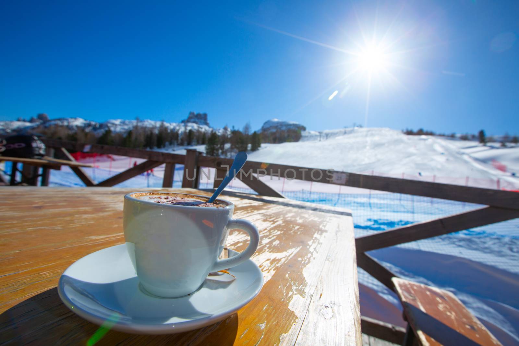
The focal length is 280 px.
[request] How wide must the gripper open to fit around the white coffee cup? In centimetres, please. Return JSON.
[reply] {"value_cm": 8.4}
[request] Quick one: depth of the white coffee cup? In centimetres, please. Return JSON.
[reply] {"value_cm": 23.0}
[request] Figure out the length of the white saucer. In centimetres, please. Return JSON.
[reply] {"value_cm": 15.2}
